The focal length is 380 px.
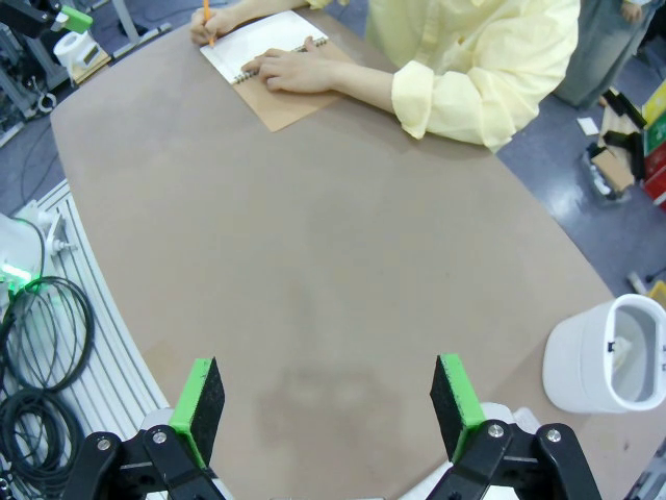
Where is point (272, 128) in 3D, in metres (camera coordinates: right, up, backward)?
(-0.096, 0.203, -0.559)

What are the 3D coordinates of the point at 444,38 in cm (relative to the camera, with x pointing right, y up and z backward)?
(21.3, 42.6, -62.2)

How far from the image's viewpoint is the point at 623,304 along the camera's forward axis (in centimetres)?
34.8

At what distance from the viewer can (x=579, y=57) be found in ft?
4.960

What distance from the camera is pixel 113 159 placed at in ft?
1.773

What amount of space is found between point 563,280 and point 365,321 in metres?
0.301

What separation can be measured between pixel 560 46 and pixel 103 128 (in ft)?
2.547

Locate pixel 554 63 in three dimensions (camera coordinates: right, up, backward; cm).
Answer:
(33.7, 30.1, -45.6)

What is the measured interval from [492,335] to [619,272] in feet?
5.041

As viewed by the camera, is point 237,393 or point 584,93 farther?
point 584,93

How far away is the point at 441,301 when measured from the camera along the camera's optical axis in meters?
0.472

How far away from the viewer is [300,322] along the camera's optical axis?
1.508 feet

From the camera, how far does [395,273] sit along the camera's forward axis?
0.484 metres

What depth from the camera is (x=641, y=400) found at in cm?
33.1

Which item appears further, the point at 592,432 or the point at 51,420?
the point at 51,420

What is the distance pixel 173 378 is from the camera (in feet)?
1.412

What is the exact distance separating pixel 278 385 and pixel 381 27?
2.306 feet

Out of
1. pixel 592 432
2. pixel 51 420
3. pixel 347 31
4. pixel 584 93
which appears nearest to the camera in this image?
pixel 592 432

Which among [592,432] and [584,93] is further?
[584,93]

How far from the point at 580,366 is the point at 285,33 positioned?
727 mm

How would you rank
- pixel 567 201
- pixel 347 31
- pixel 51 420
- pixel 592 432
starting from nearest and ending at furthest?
1. pixel 592 432
2. pixel 51 420
3. pixel 347 31
4. pixel 567 201

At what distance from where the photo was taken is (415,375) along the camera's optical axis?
0.440 metres

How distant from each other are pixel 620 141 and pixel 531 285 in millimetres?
1991
